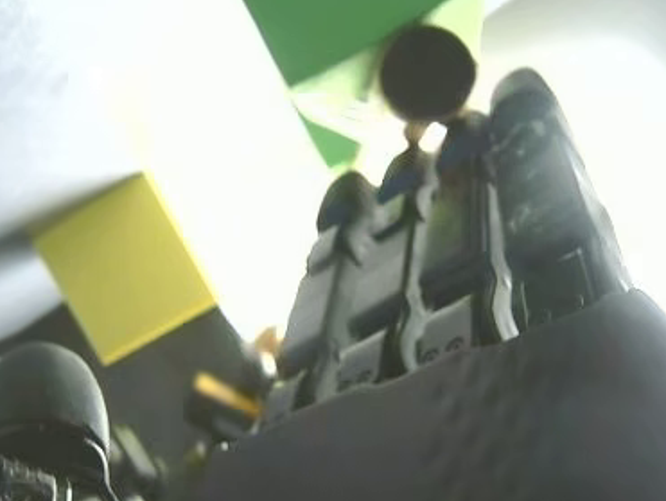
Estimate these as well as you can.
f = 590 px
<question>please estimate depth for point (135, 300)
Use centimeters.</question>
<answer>About 41.8 cm.</answer>
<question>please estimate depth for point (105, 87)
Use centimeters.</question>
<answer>About 24.7 cm.</answer>
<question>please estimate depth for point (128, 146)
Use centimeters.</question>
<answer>About 34.0 cm.</answer>
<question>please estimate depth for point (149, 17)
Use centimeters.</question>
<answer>About 21.3 cm.</answer>
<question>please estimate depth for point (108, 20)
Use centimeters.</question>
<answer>About 19.9 cm.</answer>
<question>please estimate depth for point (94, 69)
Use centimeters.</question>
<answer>About 22.7 cm.</answer>
